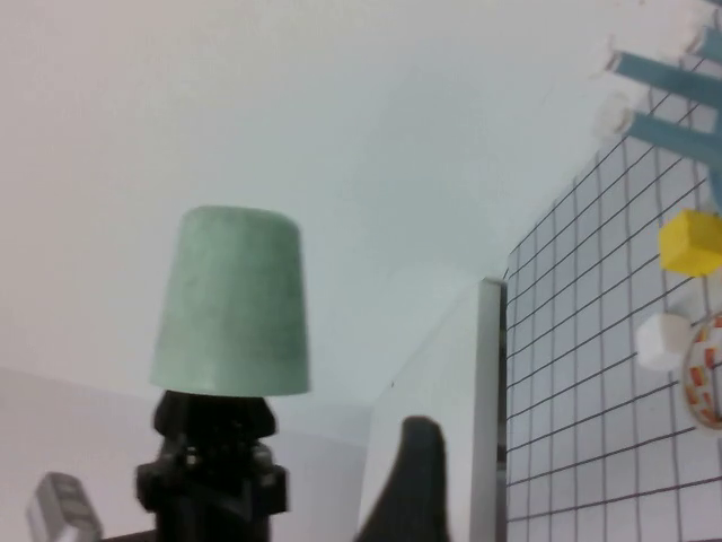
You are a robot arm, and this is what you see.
> The surface at 45,234 is less than 100 inches from camera, true? (Y/N)
Y
> The surface at 681,260 is less than 8 inches from camera, true? (Y/N)
N
> The surface at 79,244 is less than 90 inches from camera, true? (Y/N)
Y
> The surface at 434,420 is less than 70 inches from camera, true? (Y/N)
Y
> The surface at 95,139 is less than 20 inches from camera, true? (Y/N)
N
